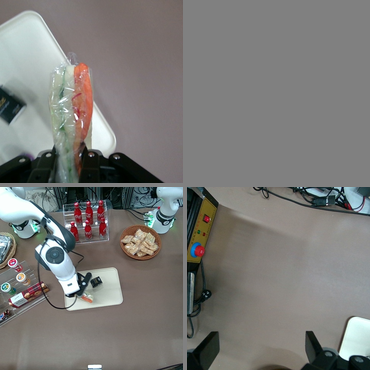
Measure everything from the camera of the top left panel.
What is the distance between the camera and the sandwich seen at 71,121, in centimetres? Roughly is fine.
13

What's the depth of pixel 105,93 in this frame, in centimetres? Roughly is fine.
35

Is it pixel 120,46 or the box seen at 3,104 that's closer to the camera?
box seen at 3,104

